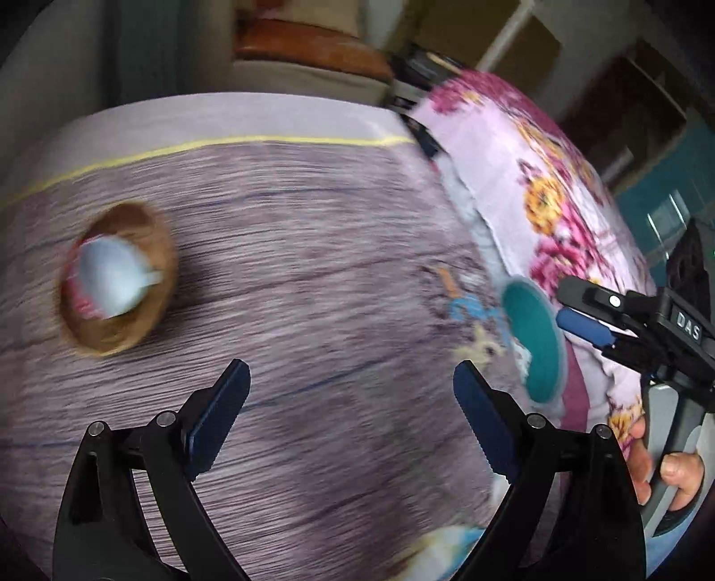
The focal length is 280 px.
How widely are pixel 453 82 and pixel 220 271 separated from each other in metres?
0.833

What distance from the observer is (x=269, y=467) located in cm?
13.9

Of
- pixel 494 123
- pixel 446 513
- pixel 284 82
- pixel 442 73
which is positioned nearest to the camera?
pixel 446 513

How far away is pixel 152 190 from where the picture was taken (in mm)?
185

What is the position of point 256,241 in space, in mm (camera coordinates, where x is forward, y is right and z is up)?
(203, -72, 38)

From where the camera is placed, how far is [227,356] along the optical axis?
16.1 cm

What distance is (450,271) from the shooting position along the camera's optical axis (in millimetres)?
271

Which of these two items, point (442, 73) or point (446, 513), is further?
point (442, 73)

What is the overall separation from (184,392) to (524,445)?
0.575 ft

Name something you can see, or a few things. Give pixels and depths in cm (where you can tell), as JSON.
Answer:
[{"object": "brown wicker bowl", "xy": [148, 322], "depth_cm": 12.0}, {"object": "pale blue-white wad", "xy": [112, 281]}, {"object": "grey-violet wood-grain cloth", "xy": [313, 276], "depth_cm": 20.8}]

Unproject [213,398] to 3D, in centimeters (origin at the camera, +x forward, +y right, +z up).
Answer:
(7.8, -4.5, -3.6)

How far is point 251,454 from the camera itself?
13.9cm

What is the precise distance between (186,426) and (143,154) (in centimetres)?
27.2

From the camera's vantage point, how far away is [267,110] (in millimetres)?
284

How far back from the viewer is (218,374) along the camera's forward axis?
154 mm

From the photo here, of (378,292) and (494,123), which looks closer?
(378,292)

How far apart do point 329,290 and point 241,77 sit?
0.969 m

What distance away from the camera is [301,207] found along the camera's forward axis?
23.2 centimetres
